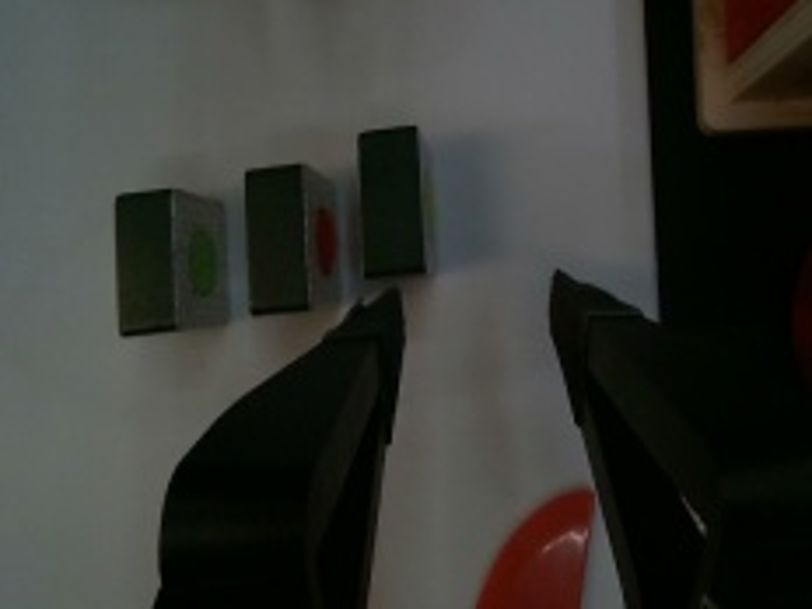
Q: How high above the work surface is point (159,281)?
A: 3.3 cm.
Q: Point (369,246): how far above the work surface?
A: 3.3 cm.
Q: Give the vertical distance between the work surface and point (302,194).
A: 3.3 cm.
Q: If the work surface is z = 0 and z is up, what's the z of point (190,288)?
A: 2.4 cm.
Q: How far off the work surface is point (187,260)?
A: 2.5 cm.
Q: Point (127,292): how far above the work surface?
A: 3.4 cm.
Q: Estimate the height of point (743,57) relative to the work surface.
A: 2.0 cm.
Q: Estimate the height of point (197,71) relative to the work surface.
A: 0.0 cm.
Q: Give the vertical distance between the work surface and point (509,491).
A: 0.0 cm.
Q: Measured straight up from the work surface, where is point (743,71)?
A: 1.9 cm.
